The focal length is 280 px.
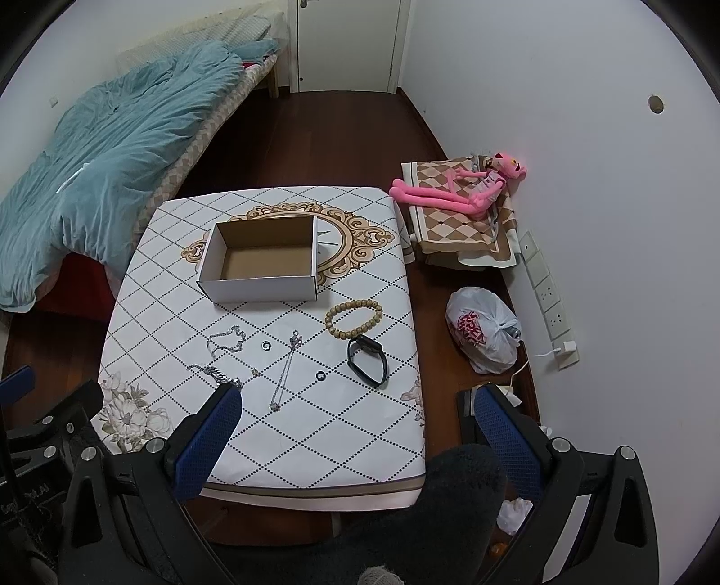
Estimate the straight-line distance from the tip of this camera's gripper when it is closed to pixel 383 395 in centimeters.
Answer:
26.3

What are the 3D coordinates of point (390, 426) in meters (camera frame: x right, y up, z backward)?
(0.044, -0.164, -0.354)

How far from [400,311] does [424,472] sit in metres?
0.248

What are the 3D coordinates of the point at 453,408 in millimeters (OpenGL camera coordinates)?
(293, -316, -782)

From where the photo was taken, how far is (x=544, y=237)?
2.233 ft

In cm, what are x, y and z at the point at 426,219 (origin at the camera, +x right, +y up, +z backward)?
(22.5, 28.5, -86.4)

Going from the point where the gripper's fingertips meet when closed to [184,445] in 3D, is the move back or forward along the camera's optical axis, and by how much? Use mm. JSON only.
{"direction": "back", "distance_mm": 64}

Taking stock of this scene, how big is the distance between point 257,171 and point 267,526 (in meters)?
1.517

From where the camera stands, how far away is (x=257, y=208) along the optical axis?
0.526 meters

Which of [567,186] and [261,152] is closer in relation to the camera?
[567,186]

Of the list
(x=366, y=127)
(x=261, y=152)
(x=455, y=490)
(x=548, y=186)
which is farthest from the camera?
(x=366, y=127)

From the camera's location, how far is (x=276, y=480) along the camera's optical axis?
30.6cm

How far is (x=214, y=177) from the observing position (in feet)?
4.027

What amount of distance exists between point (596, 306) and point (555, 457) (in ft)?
2.259

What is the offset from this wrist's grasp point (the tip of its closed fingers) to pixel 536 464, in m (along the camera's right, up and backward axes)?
(0.052, -0.010, 0.070)

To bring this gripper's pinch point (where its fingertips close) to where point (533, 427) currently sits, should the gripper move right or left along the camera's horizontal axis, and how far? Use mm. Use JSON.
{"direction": "right", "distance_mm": 58}

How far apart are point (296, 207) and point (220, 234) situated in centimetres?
16.8

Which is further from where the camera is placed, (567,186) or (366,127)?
(366,127)

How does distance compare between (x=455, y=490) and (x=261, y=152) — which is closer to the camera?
(x=455, y=490)

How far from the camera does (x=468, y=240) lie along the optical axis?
814mm

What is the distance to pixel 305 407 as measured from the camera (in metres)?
0.359

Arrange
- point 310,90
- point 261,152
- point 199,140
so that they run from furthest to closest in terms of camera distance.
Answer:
point 310,90 → point 261,152 → point 199,140

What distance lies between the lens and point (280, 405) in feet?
1.169

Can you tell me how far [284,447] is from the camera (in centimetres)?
32.9

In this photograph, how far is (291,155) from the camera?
133.6 cm

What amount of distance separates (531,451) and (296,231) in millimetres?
451

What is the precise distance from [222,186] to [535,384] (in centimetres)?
159.5
